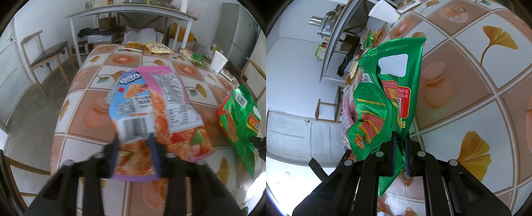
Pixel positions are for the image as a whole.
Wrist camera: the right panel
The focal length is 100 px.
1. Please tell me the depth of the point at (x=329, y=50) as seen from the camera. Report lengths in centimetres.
67.6cm or so.
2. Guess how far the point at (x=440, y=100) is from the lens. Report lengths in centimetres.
It's 11.1cm away.
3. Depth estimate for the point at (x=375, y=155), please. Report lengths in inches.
I'd estimate 3.1in.
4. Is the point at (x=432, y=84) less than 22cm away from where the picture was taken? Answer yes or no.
yes
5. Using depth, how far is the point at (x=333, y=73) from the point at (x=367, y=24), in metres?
Close to 1.099m.
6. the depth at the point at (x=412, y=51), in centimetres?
Roughly 7.3cm.
